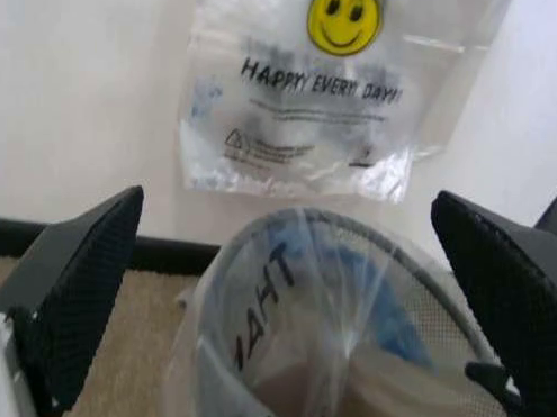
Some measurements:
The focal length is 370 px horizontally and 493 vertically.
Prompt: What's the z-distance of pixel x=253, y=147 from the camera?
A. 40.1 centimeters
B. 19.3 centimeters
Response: A.

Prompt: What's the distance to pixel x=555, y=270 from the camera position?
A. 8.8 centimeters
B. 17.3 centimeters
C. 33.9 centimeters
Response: A.

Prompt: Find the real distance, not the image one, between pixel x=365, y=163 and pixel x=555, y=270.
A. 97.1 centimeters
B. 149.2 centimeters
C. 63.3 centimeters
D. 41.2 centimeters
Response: D.

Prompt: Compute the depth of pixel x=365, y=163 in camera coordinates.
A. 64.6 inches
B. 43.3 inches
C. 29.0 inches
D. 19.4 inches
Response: D.

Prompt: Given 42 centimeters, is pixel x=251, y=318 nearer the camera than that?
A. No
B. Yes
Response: B.

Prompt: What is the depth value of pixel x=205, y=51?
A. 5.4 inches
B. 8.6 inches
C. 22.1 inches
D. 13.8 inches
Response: D.

